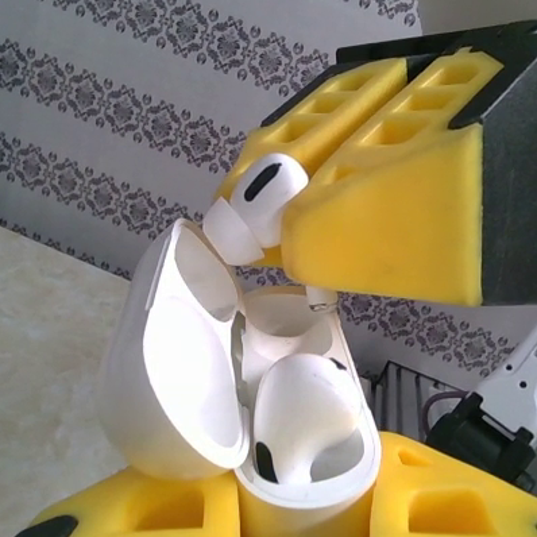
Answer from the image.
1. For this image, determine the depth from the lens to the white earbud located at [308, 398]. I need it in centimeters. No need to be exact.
~7 cm
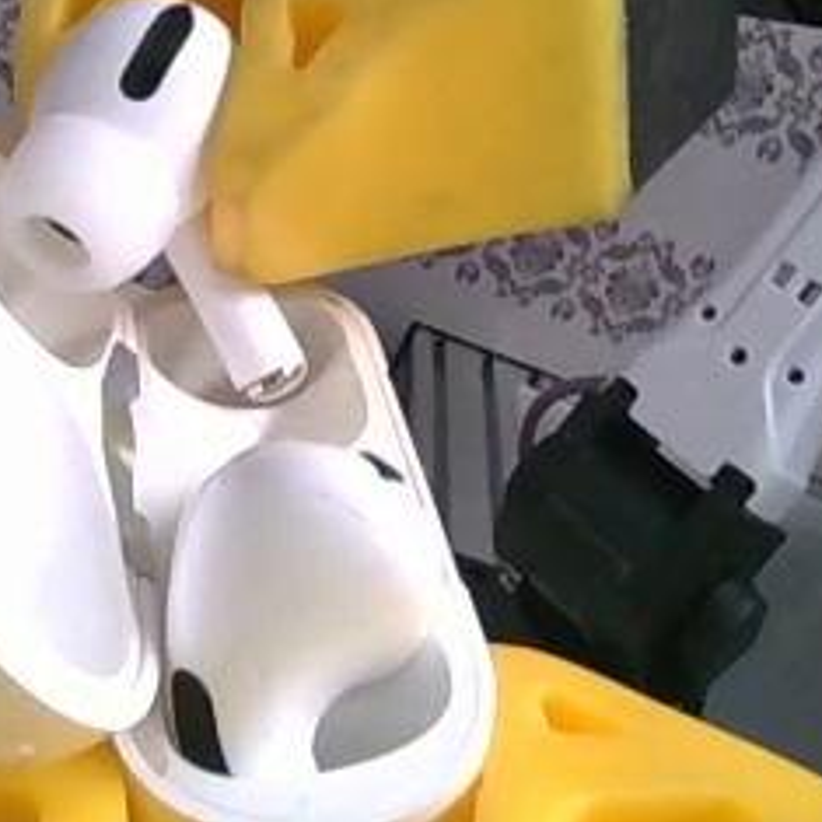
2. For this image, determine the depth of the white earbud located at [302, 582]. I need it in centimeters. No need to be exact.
~7 cm
